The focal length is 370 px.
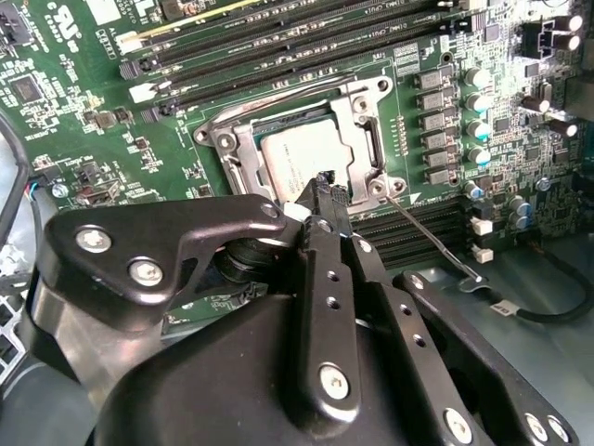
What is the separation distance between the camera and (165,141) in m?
0.190

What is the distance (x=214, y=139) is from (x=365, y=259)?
106 mm

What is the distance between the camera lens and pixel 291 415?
6.1 centimetres

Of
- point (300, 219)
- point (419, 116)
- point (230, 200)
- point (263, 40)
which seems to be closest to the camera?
point (230, 200)

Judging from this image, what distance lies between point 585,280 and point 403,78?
0.140m

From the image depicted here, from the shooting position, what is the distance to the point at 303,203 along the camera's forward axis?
0.157 m

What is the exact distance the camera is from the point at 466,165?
0.663 ft

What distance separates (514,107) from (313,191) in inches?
4.71

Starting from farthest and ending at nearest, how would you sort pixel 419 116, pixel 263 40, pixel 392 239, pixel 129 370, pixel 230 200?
pixel 392 239
pixel 419 116
pixel 263 40
pixel 230 200
pixel 129 370

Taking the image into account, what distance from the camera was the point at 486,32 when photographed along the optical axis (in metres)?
0.169

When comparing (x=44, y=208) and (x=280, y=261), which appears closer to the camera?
(x=280, y=261)

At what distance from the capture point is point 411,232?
0.720 feet

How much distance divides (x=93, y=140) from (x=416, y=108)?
0.548ft

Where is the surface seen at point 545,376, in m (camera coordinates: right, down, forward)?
(0.111, 0.070, 0.162)

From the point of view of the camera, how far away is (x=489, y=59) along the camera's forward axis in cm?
17.6

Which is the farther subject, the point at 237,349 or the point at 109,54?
the point at 109,54

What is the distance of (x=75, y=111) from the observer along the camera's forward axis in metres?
0.182

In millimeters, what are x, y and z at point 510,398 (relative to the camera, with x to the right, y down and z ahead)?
(49, 41, 83)

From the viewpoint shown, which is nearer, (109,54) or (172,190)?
(109,54)

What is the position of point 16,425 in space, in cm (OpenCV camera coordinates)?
(-16.6, 12.1, 21.6)

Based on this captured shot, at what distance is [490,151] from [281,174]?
0.375ft

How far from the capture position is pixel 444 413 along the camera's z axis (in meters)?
0.066

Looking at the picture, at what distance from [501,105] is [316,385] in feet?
0.602
